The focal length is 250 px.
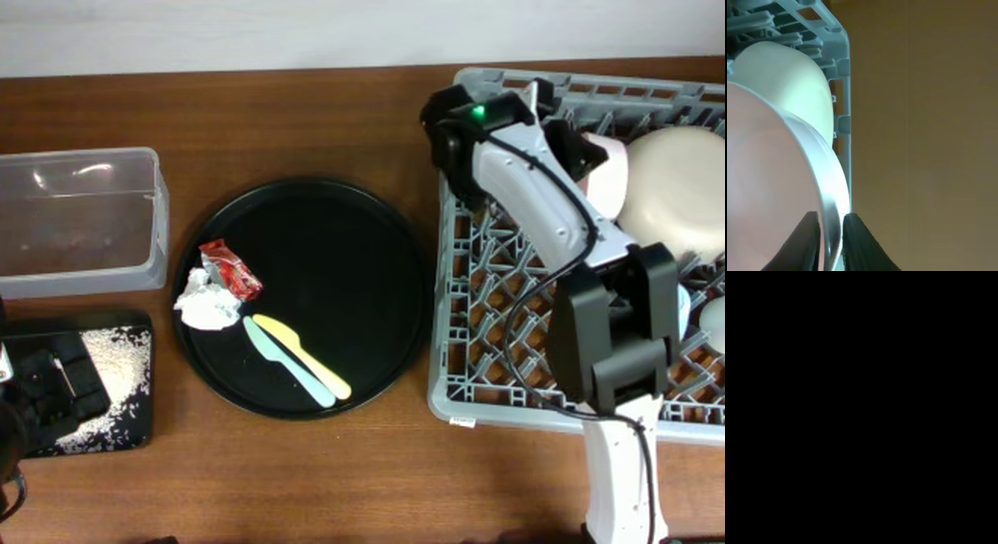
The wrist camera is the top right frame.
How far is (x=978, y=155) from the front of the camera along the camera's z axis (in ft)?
1.97

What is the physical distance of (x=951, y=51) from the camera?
591 mm

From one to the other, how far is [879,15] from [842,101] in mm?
321

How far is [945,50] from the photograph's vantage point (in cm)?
59.4

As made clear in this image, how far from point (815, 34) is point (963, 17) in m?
0.38

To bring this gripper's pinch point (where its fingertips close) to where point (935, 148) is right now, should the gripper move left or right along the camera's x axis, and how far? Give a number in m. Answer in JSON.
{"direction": "right", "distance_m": 0.185}

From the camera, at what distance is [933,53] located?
23.59 inches

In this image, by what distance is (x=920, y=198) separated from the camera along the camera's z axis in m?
0.64

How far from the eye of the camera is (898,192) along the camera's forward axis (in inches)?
25.53

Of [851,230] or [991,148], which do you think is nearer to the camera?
[851,230]

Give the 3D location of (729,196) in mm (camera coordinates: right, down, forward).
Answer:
(-84, 39, 145)

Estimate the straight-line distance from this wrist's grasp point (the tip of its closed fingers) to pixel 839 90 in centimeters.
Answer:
34.3

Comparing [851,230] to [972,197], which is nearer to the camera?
[851,230]

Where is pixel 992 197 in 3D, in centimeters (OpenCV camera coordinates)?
(29.7, 14.3, 60.3)

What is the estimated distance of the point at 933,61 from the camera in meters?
0.60

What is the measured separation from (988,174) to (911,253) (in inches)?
10.93

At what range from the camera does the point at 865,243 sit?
0.222 ft

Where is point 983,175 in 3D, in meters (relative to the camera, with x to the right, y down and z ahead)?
(0.277, 0.093, 0.602)

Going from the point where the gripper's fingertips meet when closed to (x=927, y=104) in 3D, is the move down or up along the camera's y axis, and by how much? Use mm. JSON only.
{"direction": "up", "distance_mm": 110}

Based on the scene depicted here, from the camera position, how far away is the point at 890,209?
65.8cm

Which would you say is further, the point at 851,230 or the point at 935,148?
the point at 935,148

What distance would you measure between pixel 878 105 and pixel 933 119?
0.14m

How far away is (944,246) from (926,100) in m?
0.37

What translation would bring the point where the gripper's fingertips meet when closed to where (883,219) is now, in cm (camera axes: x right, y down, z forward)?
(6.6, 19.0, 57.0)

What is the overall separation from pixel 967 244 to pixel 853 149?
0.36 metres
